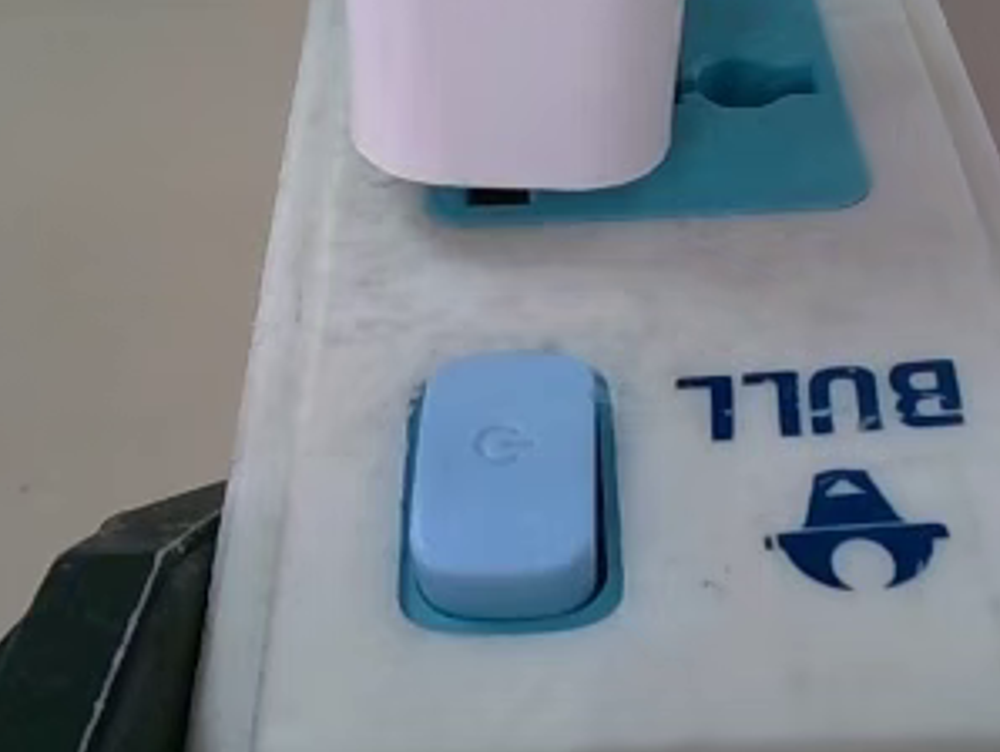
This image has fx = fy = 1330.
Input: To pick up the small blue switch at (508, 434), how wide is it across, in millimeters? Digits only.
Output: 11
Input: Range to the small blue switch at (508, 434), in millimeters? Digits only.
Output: 78
